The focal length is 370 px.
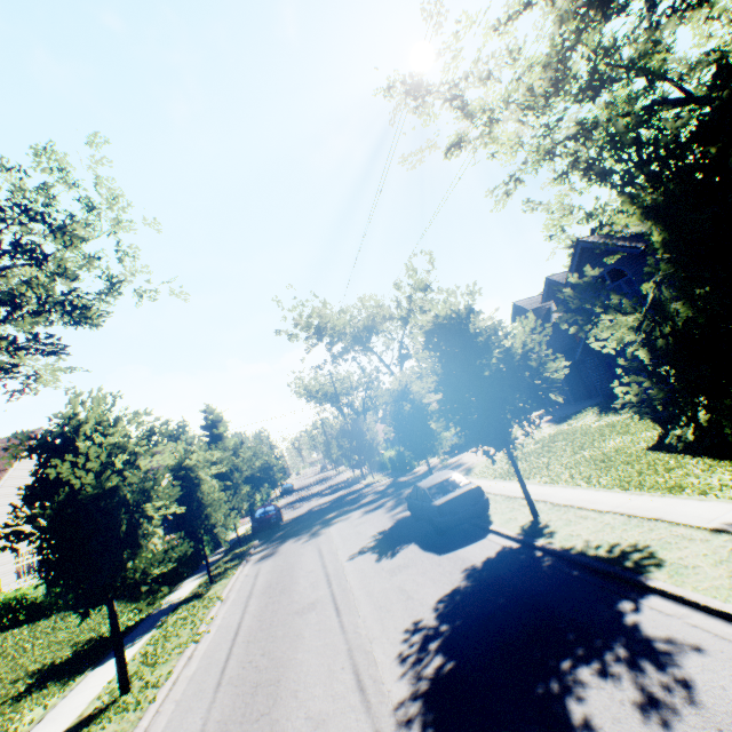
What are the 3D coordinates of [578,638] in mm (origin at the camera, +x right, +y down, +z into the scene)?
(3107, 3994, 5359)

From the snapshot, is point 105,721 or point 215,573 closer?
point 105,721

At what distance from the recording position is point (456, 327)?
11.1m

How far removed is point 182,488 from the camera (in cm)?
1647

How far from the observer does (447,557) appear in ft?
33.0

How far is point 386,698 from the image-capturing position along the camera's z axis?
5500 millimetres

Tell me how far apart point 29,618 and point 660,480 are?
27624 mm

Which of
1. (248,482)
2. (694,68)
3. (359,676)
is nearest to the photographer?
(359,676)

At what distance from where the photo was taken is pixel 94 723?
7504 millimetres

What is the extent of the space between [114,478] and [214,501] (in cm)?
928

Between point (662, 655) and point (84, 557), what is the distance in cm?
1101

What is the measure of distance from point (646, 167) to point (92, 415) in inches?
485

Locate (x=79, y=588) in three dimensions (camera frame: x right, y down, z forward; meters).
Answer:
(-6.65, 5.17, 8.50)

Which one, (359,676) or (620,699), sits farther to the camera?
(359,676)

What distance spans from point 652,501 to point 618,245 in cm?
1297

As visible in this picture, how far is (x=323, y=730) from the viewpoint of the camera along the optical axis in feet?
17.4

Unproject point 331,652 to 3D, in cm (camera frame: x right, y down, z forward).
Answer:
(-70, 572, 730)

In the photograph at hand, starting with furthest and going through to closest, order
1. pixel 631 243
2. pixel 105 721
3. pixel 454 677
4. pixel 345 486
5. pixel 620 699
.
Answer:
pixel 345 486, pixel 631 243, pixel 105 721, pixel 454 677, pixel 620 699

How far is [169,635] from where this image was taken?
1105 cm

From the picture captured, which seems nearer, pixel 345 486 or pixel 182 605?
pixel 182 605

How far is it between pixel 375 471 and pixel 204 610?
30.9 meters

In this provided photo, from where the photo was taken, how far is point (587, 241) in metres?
18.5

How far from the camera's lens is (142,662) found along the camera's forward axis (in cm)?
975
